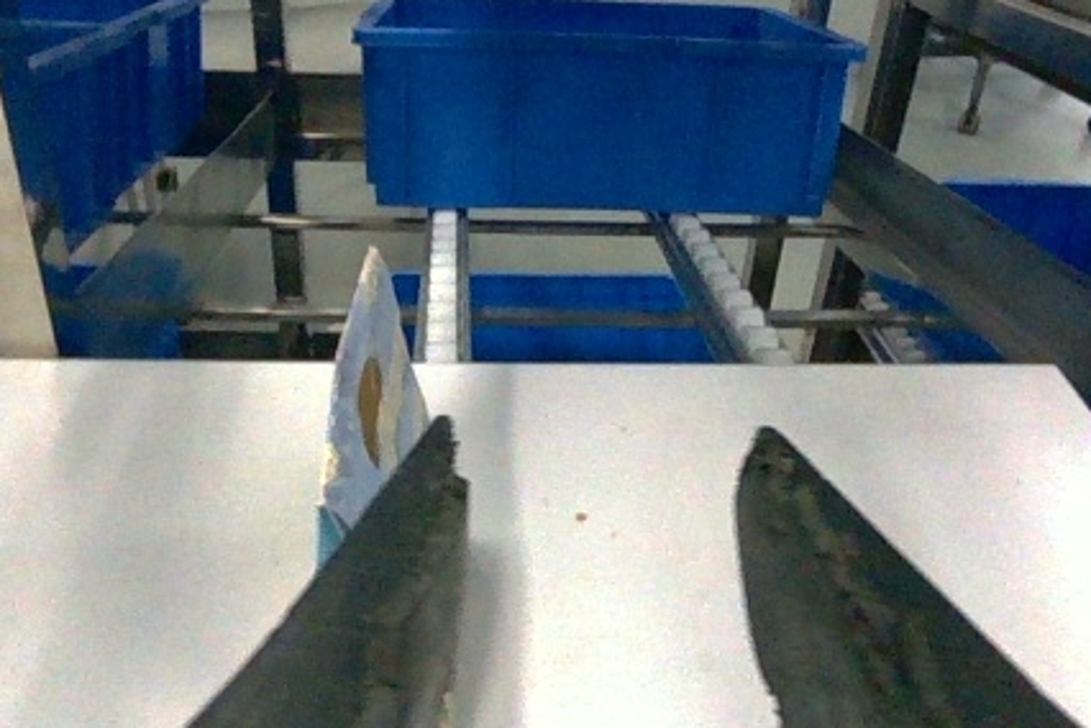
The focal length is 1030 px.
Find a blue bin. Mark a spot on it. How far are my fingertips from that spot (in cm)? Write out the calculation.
Where the fingertips would meet: pixel (604, 447), depth ~ 10.1 cm
Blue bin: pixel (539, 103), depth ~ 93.0 cm
Forward = object depth - fingertip depth = 93.0 - 10.1 = 82.9 cm
Right of the fingertips ~ 1.4 cm
Down from the fingertips ~ -12.4 cm
Total distance = sqrt(forward**2 + right**2 + down**2) = sqrt(82.9**2 + 1.4**2 + (-12.4)**2) = 83.8 cm
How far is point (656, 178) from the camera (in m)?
0.96
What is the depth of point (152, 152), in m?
1.01
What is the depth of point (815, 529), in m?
0.08
